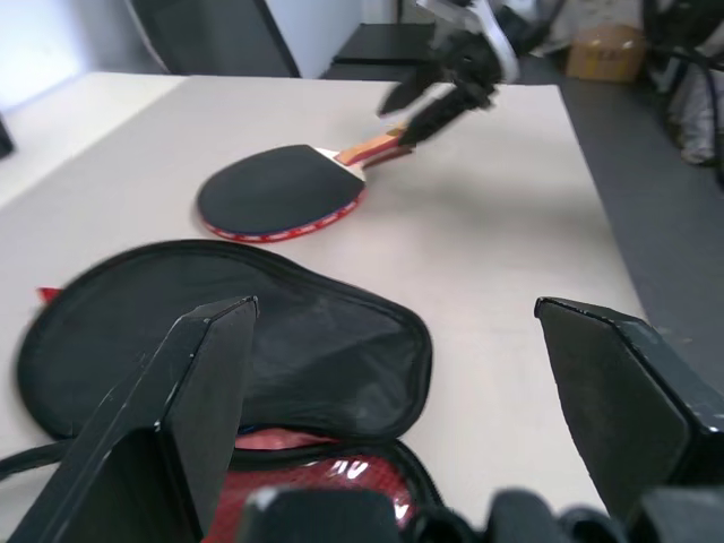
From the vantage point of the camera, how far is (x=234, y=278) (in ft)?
1.110

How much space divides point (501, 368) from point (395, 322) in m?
0.072

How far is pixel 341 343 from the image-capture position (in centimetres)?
28.3

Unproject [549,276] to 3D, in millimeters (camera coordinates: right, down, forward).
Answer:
(141, 1, 336)

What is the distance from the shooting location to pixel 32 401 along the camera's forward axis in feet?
0.879

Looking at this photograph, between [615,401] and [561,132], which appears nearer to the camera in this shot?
[615,401]

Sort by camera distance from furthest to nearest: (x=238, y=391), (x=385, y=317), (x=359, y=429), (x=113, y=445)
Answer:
(x=385, y=317) > (x=359, y=429) > (x=238, y=391) > (x=113, y=445)

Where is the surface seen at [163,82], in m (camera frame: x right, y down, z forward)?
(-0.331, -0.324, 0.743)

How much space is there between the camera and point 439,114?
0.376 m

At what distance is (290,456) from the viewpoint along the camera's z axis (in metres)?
0.232

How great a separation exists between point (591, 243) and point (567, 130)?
8.17 inches

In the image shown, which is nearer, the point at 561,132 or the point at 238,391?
the point at 238,391

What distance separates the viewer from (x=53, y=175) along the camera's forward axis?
1.671ft

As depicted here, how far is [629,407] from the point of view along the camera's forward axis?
69 mm

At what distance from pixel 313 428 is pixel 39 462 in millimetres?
146

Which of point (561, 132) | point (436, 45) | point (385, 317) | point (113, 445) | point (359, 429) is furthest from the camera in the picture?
point (561, 132)

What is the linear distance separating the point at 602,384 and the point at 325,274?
0.284 metres

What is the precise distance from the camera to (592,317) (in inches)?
3.17

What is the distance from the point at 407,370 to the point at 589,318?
0.641 feet

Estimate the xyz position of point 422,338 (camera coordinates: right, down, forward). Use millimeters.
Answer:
(39, 41, 290)

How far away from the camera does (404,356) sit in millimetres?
277

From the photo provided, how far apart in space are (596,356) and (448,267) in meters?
0.272
